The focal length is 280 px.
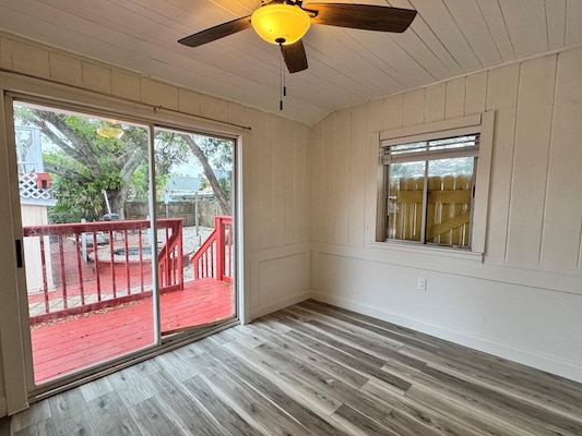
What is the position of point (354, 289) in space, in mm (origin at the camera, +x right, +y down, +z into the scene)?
(783, 904, 3537)

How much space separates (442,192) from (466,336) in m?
1.41

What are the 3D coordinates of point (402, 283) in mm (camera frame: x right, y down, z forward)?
(1218, 735, 3143)

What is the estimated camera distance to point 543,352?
2403mm

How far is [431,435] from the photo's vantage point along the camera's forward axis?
5.55ft

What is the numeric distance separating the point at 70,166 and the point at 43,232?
0.57 m

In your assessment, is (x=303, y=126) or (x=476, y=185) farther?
(x=303, y=126)

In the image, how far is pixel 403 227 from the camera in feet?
10.6

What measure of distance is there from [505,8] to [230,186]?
8.27ft

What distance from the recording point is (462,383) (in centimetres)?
219

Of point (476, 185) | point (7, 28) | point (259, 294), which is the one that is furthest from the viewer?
point (259, 294)

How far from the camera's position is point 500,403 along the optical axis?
78.2 inches

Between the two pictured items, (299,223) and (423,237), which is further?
(299,223)

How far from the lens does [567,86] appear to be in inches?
89.3

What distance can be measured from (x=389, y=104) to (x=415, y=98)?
27cm

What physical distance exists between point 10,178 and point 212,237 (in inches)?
87.7

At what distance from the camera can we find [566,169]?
2.29 metres

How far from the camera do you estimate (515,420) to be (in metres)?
1.84

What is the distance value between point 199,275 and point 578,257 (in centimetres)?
391

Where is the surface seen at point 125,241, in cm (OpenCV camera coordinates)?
(-164, 23, 265)

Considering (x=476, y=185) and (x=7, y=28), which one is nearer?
(x=7, y=28)

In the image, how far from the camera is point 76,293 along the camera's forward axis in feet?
8.53

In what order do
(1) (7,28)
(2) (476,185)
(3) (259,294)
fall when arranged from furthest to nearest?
(3) (259,294) > (2) (476,185) > (1) (7,28)
